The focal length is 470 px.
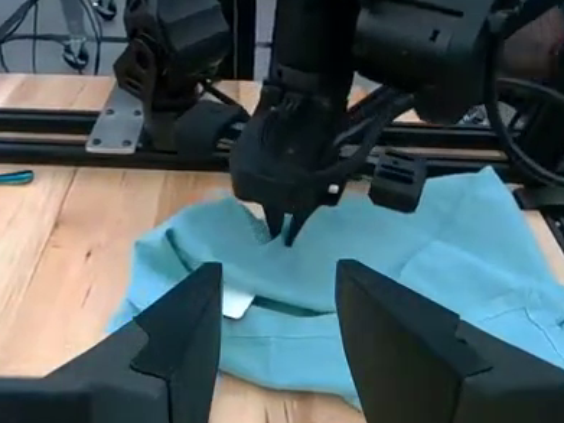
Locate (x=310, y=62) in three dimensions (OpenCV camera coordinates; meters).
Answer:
(0.017, -0.090, 0.286)

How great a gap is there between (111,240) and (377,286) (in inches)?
13.80

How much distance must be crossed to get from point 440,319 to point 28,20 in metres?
2.893

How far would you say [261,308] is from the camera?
0.347m

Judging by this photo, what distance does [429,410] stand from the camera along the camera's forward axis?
68mm

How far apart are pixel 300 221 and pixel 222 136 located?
0.298 feet

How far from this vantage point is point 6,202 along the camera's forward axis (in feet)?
1.378

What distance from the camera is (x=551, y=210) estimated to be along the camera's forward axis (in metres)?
0.464

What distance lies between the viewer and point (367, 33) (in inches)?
9.88

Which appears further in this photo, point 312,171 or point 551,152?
point 551,152

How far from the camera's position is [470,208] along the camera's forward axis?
0.447 metres

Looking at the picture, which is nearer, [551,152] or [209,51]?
[209,51]

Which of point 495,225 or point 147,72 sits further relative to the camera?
point 495,225

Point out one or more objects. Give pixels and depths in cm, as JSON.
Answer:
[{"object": "napkin", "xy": [432, 260], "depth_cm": 40.0}]

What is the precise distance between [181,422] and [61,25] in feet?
9.098

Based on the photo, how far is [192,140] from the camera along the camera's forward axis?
1.163ft

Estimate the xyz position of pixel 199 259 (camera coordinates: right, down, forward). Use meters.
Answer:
(-0.062, 0.035, 0.344)

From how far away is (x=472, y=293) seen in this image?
38.5cm
